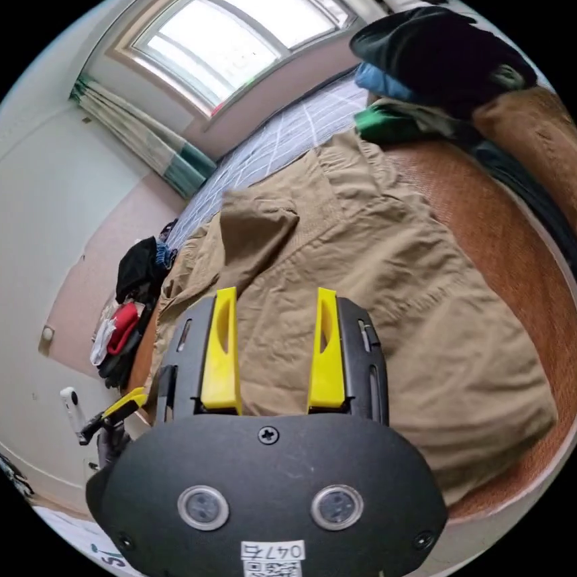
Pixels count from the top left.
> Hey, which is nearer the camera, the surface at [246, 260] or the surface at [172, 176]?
The surface at [246, 260] is closer.
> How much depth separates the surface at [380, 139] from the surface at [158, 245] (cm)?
By about 52 centimetres.
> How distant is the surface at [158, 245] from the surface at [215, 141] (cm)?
Somewhere around 191 centimetres.
